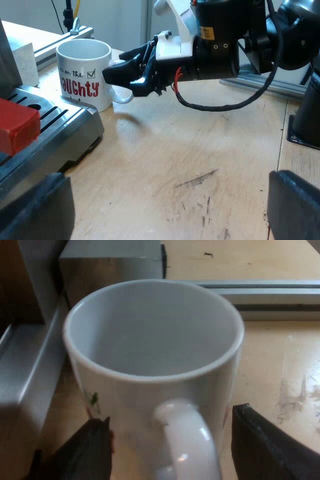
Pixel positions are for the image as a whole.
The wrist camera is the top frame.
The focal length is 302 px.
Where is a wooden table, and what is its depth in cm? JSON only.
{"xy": [200, 150], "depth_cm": 44.0}
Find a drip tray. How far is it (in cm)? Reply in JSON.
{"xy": [55, 125], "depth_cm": 36.3}
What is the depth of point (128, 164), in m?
0.403
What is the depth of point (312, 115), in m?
0.452
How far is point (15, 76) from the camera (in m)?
0.427
